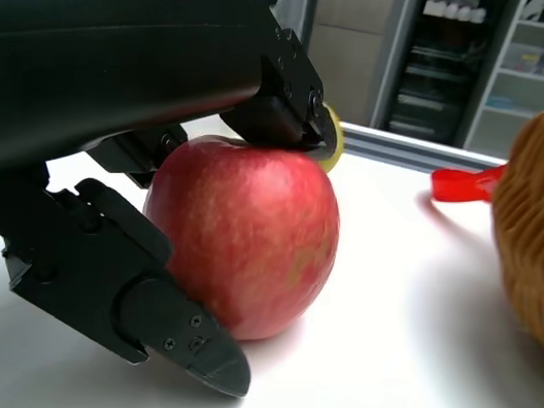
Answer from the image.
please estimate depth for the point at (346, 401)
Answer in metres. Maybe 0.134 metres.
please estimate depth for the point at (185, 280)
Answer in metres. Maybe 0.117 metres.
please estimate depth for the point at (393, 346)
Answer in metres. Maybe 0.161 metres.
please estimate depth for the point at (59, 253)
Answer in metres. Maybe 0.081 metres.
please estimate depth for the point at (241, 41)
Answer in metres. Maybe 0.086 metres.
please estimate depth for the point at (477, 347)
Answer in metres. Maybe 0.167 metres.
